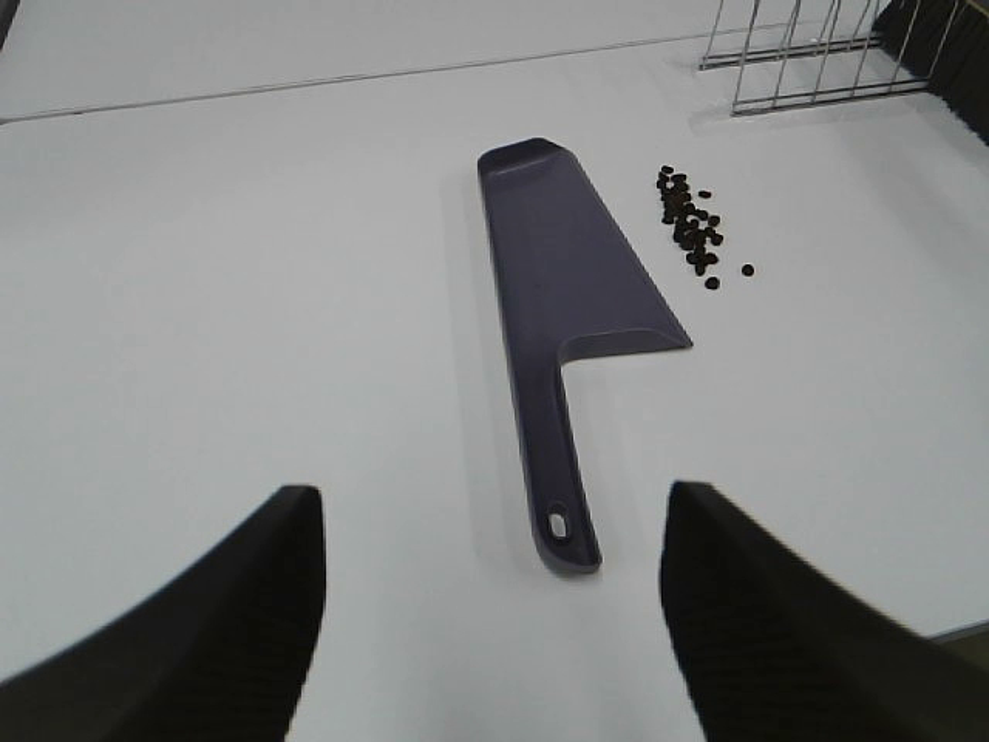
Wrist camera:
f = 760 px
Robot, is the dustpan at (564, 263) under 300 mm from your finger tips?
nope
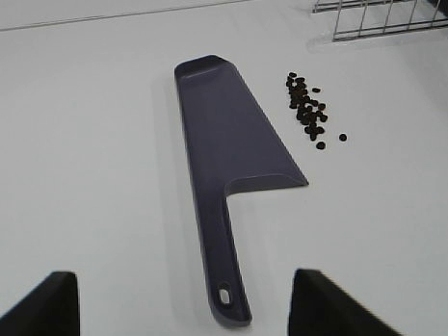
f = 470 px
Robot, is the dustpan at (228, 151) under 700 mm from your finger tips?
yep
